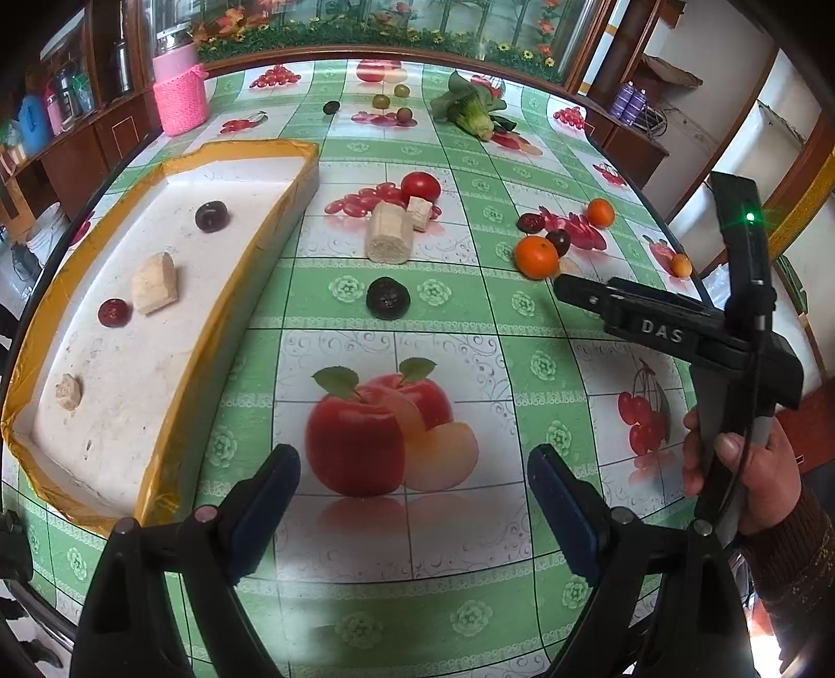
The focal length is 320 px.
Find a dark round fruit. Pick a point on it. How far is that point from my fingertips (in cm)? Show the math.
Where the fingertips would meet: at (411, 443), depth ≈ 13.1 cm
Dark round fruit: at (386, 300), depth ≈ 18.2 cm
Forward = object depth - fingertip depth = 18.2 - 13.1 = 5.1 cm
Right of the fingertips ≈ -1.4 cm
Down from the fingertips ≈ -6.9 cm
Distance = √(forward² + right² + down²) = √(5.1² + (-1.4)² + (-6.9)²) = 8.7 cm
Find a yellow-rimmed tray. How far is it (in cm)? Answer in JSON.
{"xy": [155, 399], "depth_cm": 14.3}
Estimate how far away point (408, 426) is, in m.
0.166
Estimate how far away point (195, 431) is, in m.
0.121
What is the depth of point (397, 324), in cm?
19.5
